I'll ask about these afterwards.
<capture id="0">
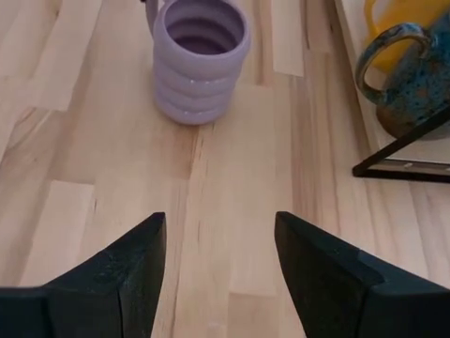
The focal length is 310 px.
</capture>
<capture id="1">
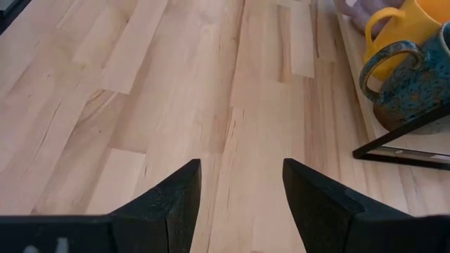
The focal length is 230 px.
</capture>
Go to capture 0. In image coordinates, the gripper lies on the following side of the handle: left.
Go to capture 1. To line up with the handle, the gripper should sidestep right.
